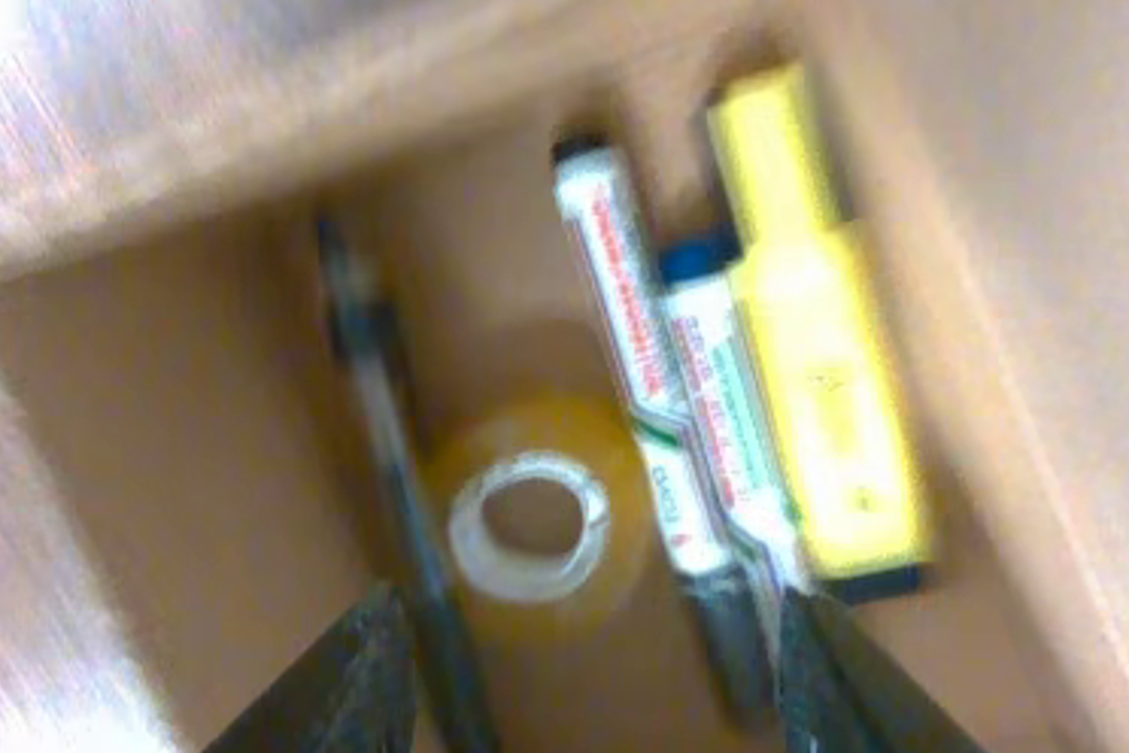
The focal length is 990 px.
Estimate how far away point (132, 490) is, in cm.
16.2
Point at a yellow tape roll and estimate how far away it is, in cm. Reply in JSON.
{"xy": [553, 444], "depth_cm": 22.7}
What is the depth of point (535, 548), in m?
0.23
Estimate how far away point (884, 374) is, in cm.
22.5
